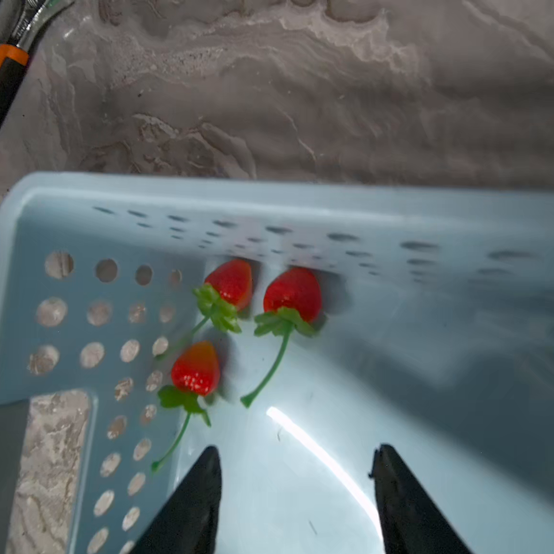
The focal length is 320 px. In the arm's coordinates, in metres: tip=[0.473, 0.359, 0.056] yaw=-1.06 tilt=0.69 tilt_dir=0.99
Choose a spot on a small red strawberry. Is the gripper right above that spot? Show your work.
Small red strawberry: at (197, 371)
Where the gripper would land: (340, 430)
Error right in the image ≈ -0.061 m
Error up in the image ≈ 0.022 m
Image right, in the arm's axes = (cos(yaw), sin(yaw)) = (cos(-1.06), sin(-1.06)) = (0.489, -0.872)
Image up, in the arm's axes = (-sin(yaw), cos(yaw)) = (0.872, 0.489)
Move = error right · image right + error up · image up = -0.061 · (0.489, -0.872) + 0.022 · (0.872, 0.489) = (-0.011, 0.064) m
Goal = tip + move = (0.473, 0.359) + (-0.011, 0.064) = (0.462, 0.423) m
Distance to move = √((-0.011)² + 0.064²) = 0.065 m
Lined up (within 0.02 m)? 0.065 ≥ 0.02, so no
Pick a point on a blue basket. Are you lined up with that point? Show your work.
Blue basket: at (546, 339)
Where the gripper would land: (340, 430)
Error right in the image ≈ 0.073 m
Error up in the image ≈ 0.036 m
Image right, in the arm's axes = (cos(yaw), sin(yaw)) = (cos(-1.06), sin(-1.06)) = (0.489, -0.872)
Image up, in the arm's axes = (-sin(yaw), cos(yaw)) = (0.872, 0.489)
Move = error right · image right + error up · image up = 0.073 · (0.489, -0.872) + 0.036 · (0.872, 0.489) = (0.067, -0.046) m
Goal = tip + move = (0.473, 0.359) + (0.067, -0.046) = (0.540, 0.313) m
Distance to move = √(0.067² + (-0.046)²) = 0.081 m
Lined up (within 0.02 m)? 0.081 ≥ 0.02, so no
